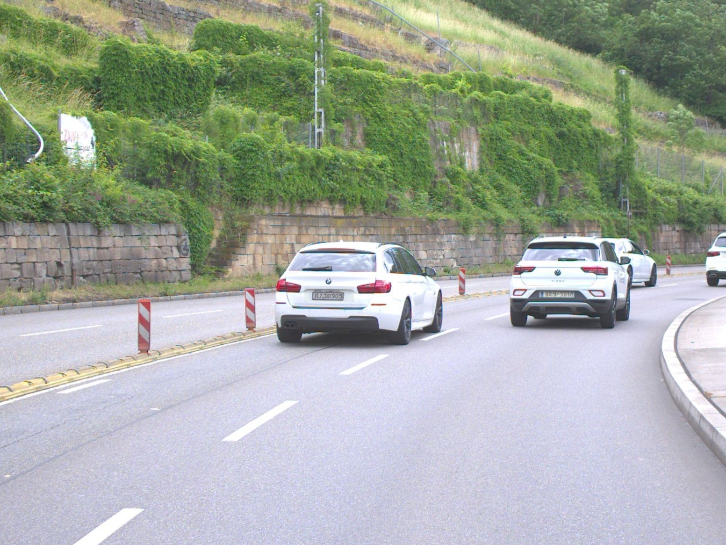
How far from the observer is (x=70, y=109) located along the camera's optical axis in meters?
36.6

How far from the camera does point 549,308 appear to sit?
2660cm

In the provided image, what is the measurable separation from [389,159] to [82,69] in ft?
41.3

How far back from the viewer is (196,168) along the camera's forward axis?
41.9 meters

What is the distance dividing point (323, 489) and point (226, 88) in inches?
1550

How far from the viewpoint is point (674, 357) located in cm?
2106

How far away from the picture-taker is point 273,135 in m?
45.5

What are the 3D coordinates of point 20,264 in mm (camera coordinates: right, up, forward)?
(-6848, 157, 32058)

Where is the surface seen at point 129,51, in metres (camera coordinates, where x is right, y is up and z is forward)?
(-6.48, 6.08, 44.38)

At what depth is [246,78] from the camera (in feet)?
179

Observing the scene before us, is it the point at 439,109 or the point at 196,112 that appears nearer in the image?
the point at 196,112

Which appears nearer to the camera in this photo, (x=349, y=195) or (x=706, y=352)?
(x=706, y=352)

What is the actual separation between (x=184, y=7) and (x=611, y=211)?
2201 cm

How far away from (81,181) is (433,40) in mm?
44618

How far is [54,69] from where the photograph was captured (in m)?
42.8

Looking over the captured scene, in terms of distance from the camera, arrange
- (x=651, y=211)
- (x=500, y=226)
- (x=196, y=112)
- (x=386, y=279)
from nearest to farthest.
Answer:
(x=386, y=279)
(x=196, y=112)
(x=500, y=226)
(x=651, y=211)

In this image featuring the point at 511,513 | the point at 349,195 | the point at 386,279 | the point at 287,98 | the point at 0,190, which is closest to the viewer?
the point at 511,513

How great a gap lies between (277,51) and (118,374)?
3893cm

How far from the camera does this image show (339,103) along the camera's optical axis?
50415 mm

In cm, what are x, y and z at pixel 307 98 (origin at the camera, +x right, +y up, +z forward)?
(-189, 591, 5496)

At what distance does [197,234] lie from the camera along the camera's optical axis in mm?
40345

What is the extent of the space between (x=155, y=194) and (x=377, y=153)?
47.7 ft

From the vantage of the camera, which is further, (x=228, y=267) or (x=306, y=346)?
(x=228, y=267)
